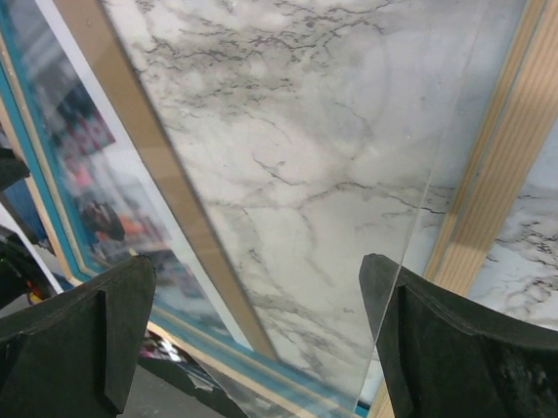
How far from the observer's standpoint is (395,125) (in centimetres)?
16.6

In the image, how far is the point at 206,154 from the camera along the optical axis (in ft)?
0.76

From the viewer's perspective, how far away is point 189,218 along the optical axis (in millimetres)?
267

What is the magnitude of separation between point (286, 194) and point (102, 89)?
13.8cm

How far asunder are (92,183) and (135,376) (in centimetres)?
33.1

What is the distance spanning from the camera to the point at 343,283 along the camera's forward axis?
0.23 m

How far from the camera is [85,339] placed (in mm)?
93

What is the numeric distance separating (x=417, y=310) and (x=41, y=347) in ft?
0.28

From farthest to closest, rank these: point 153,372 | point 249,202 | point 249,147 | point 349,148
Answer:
point 153,372 → point 249,202 → point 249,147 → point 349,148

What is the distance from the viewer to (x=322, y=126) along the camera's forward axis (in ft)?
0.60

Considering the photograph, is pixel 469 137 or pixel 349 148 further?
pixel 349 148

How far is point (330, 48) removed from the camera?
0.16 m

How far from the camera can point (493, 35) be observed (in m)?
0.13

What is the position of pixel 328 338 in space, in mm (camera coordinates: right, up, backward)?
(35, -90, -267)

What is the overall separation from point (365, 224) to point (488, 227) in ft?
0.19

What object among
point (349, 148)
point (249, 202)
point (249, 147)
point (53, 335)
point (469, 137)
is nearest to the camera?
point (53, 335)

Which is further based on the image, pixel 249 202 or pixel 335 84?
pixel 249 202

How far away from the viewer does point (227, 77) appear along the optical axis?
7.69 inches

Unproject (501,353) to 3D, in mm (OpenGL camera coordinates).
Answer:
(36, -23, -61)

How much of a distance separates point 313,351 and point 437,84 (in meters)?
0.21

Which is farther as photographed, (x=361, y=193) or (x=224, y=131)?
(x=224, y=131)

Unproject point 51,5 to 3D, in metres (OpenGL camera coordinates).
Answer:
(-0.136, 0.121, -0.225)

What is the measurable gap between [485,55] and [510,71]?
0.035 feet
